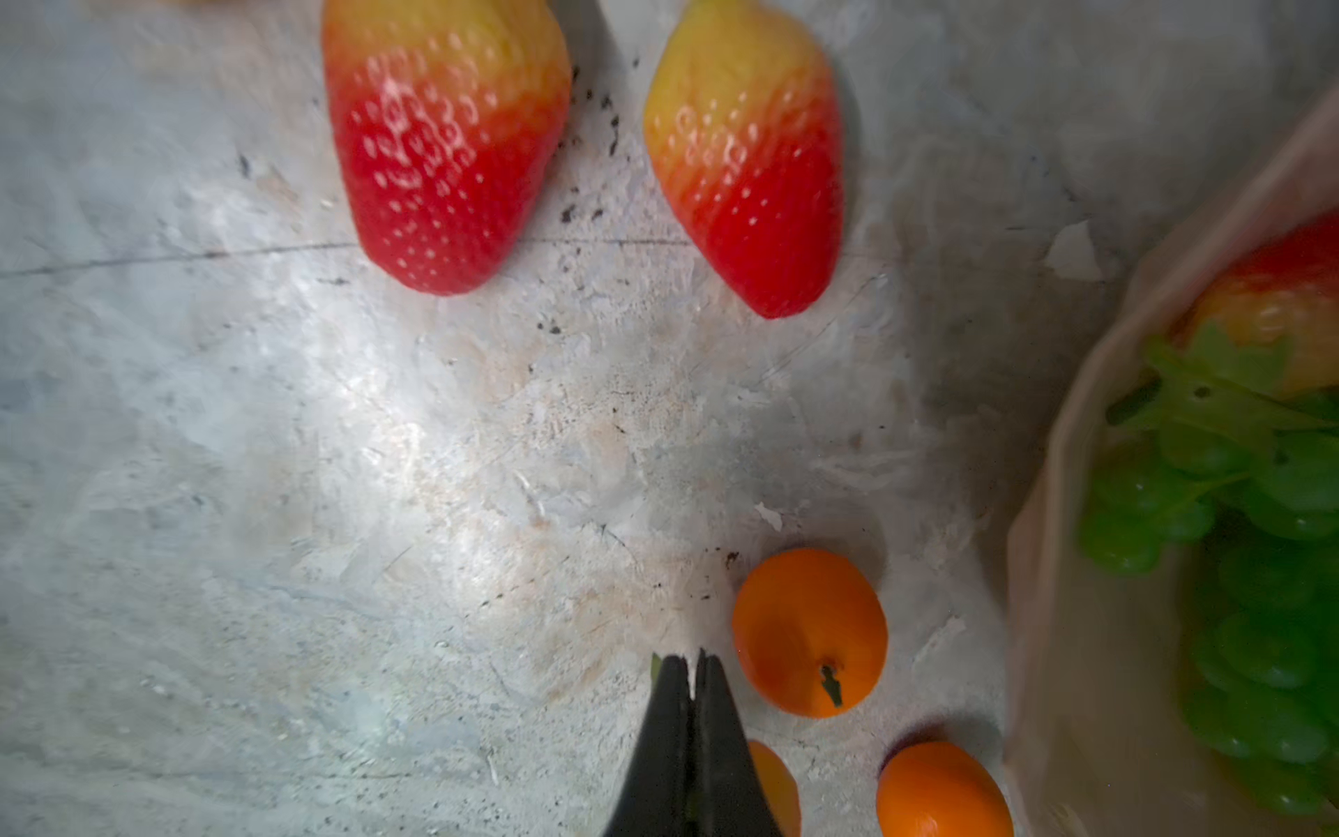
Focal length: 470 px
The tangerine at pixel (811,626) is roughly 4 cm across.
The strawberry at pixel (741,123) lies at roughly 9 cm from the camera.
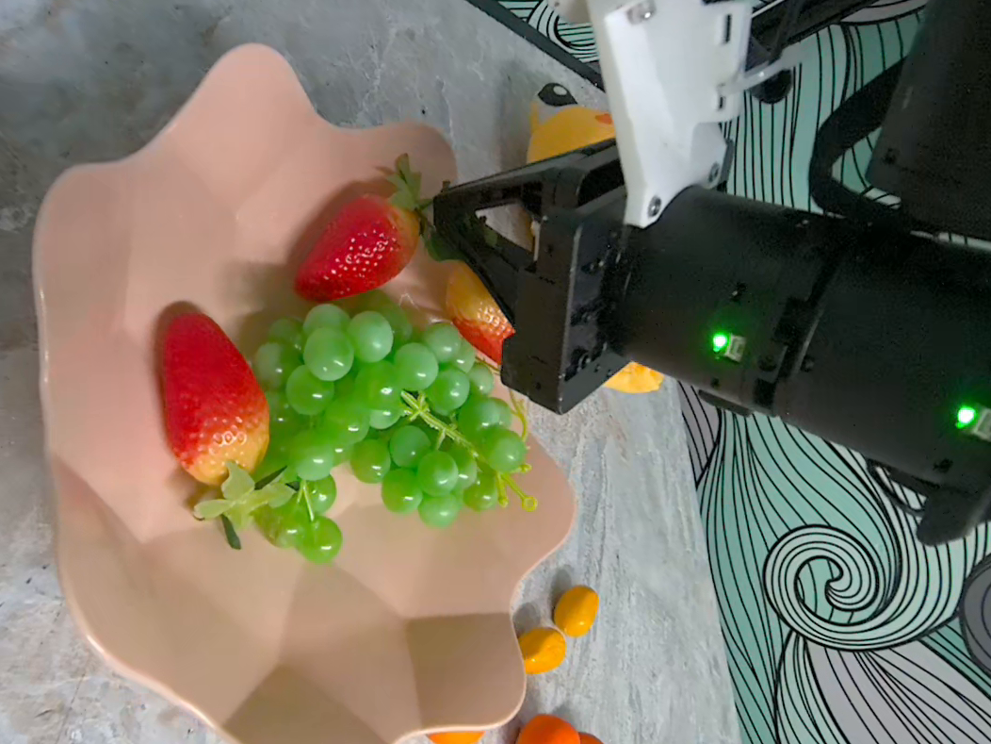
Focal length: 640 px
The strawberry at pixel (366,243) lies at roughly 26 cm from the camera.
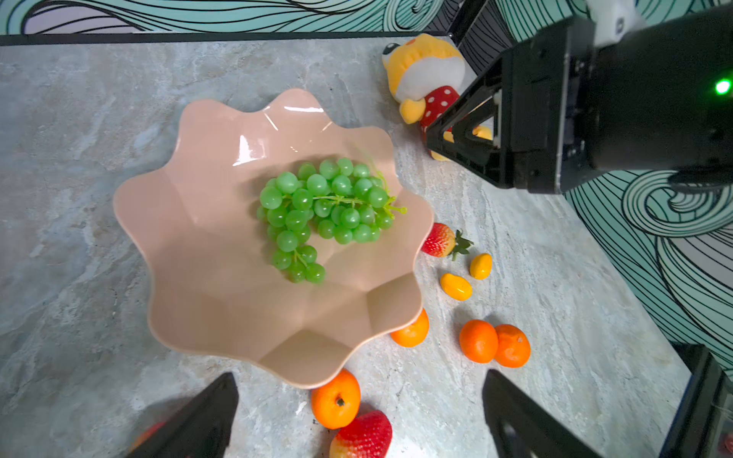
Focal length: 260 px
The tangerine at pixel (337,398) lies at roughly 21 cm from the camera.
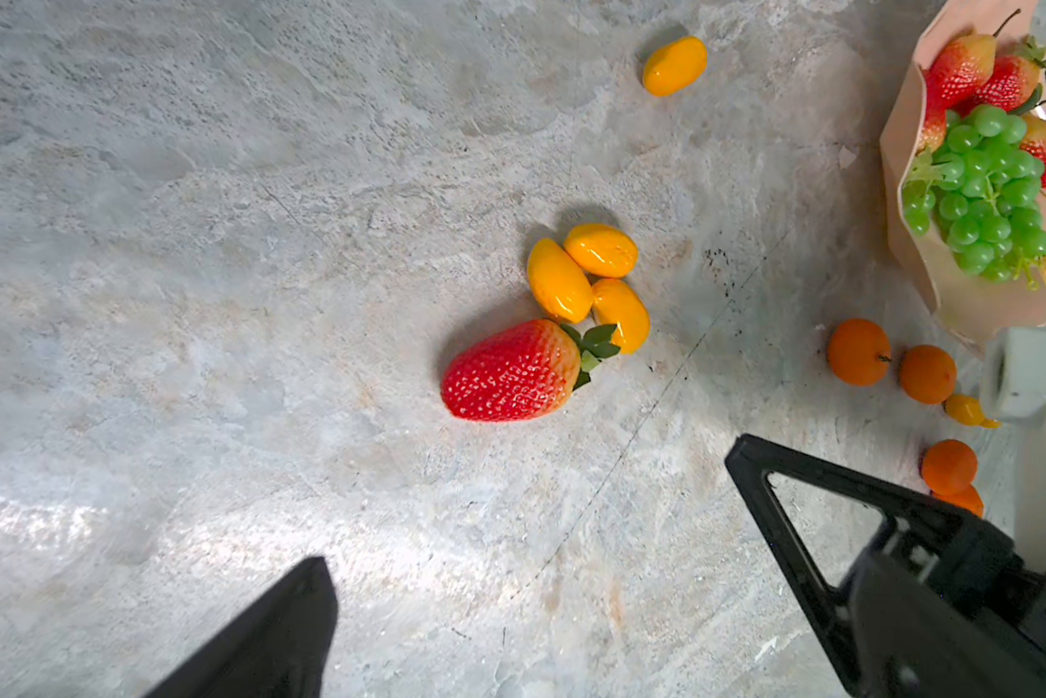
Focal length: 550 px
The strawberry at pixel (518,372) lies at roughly 23 cm from the camera.
